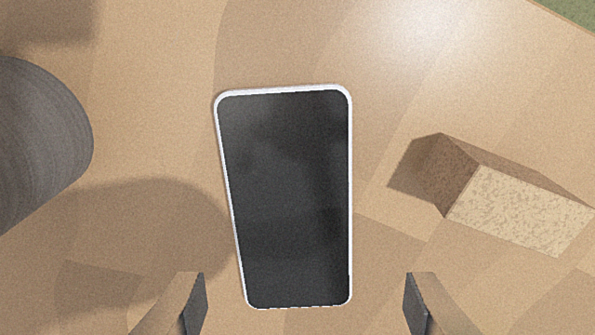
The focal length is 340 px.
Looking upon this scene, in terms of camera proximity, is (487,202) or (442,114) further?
(442,114)

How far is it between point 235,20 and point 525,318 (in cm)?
28.6

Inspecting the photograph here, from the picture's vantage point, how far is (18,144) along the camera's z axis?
14.6 centimetres

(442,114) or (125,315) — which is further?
(125,315)

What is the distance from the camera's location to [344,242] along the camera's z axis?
21.8 cm

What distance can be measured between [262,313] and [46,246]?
154mm

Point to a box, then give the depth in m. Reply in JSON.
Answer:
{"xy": [501, 197], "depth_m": 0.160}

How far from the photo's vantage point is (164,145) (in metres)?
0.201

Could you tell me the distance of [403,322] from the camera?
0.257 m

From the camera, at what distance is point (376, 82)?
185mm

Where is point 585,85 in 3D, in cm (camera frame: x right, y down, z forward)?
(15.5, -4.4, 18.5)

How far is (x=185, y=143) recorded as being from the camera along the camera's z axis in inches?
7.89

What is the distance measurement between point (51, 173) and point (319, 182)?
13.7cm

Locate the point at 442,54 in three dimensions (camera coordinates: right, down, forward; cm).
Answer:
(7.6, -5.9, 17.9)

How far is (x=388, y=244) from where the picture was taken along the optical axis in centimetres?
22.8

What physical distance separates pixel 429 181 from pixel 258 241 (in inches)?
4.27

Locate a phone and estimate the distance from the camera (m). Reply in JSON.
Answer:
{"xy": [289, 192], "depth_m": 0.203}

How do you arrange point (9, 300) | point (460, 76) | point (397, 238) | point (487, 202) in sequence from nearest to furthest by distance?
point (487, 202) → point (460, 76) → point (397, 238) → point (9, 300)

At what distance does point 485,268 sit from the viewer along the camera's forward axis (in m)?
0.236
